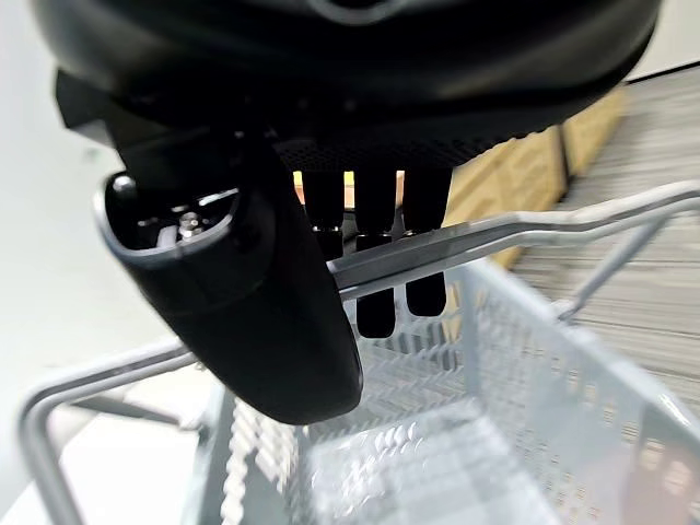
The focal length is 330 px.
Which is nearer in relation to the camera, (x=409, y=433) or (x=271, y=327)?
(x=271, y=327)

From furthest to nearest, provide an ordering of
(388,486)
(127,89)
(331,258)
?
(388,486), (331,258), (127,89)

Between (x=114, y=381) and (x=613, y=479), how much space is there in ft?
1.003

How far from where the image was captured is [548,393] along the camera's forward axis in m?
0.270

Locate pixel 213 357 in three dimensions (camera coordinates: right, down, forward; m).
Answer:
(-0.027, 0.017, 0.065)

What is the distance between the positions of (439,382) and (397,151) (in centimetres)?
38.7

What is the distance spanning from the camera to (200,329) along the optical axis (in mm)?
60

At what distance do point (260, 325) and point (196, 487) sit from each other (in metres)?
0.206

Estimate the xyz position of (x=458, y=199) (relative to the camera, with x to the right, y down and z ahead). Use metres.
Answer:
(0.322, -0.212, 0.967)

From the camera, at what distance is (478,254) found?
12.4 cm

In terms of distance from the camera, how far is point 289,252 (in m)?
0.061

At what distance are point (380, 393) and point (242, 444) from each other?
195mm

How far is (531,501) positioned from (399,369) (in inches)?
6.76

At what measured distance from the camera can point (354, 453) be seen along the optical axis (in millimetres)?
393

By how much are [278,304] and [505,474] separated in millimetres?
379

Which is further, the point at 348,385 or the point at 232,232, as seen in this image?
the point at 348,385

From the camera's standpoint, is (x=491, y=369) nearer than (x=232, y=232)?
No

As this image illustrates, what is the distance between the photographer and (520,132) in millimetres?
63

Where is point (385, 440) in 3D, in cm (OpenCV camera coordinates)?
(4.5, 20.2, 39.7)

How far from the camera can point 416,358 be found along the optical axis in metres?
0.397

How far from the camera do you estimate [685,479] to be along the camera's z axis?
17.4 centimetres

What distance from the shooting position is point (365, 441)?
0.401 m

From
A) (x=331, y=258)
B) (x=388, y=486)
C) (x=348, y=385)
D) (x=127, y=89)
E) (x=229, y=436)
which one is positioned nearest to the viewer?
(x=127, y=89)
